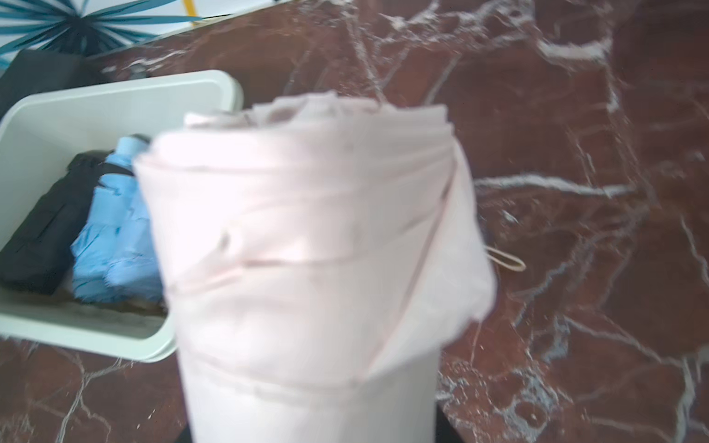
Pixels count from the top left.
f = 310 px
point [482, 94] or point [156, 56] farther away	Point [156, 56].
point [381, 22] camera distance	41.8 centimetres.
range to point [34, 439]	33.7 centimetres.
